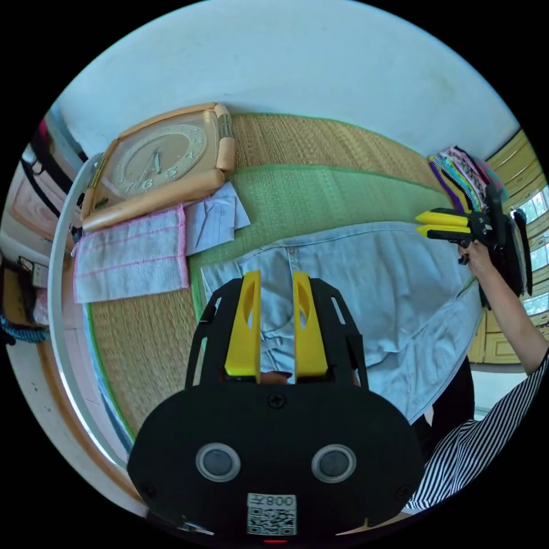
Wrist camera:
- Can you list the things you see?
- A clock, jeans, a pink-edged cloth, papers, woven matting, a stack of colourful fabrics, two yellow-tipped grippers and a person's arm.
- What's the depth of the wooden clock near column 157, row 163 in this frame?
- 241 millimetres
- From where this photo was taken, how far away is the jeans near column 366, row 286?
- 290 millimetres
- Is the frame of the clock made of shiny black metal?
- No, it's a light brown, wood-like frame.
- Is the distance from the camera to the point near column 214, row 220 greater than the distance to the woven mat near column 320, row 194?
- No
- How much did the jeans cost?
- I can't tell that from a photo.
